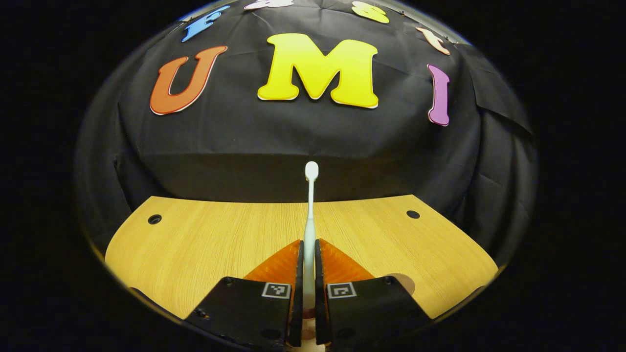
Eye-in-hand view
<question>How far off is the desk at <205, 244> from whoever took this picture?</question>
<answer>It's roughly 25.7 centimeters from the lens.</answer>
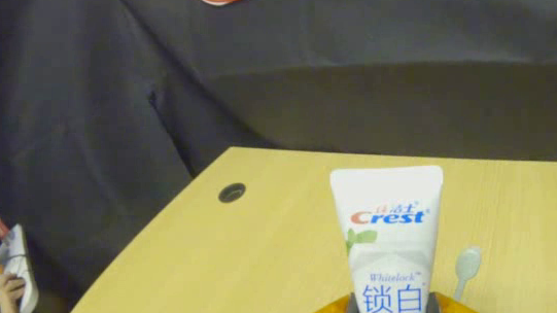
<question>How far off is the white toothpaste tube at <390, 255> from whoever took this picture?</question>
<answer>It's roughly 10.4 centimeters from the lens.</answer>
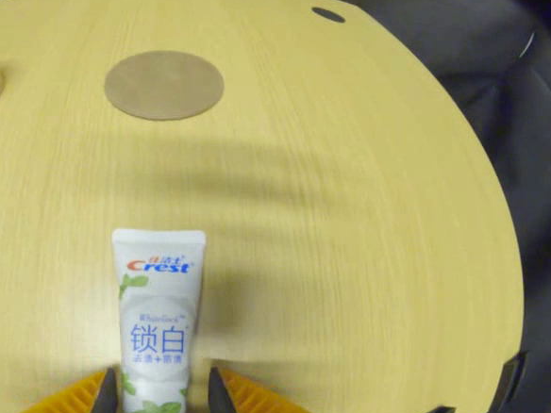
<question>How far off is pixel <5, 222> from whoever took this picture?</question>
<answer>It's roughly 12.4 centimeters from the lens.</answer>
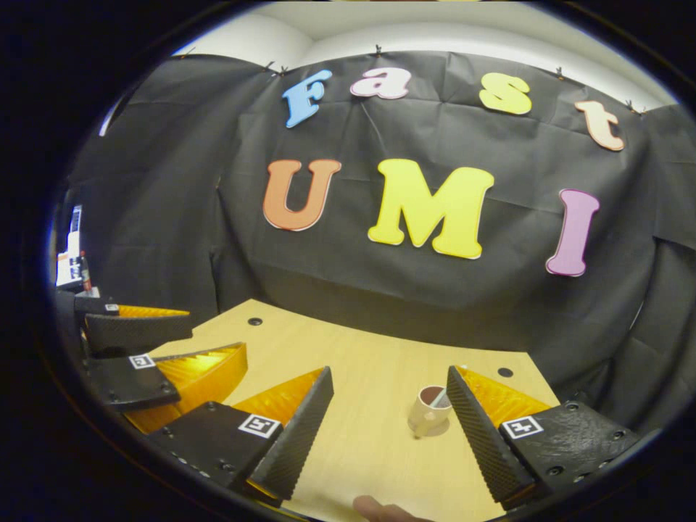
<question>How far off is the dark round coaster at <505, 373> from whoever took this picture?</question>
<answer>It's roughly 50.3 centimeters from the lens.</answer>
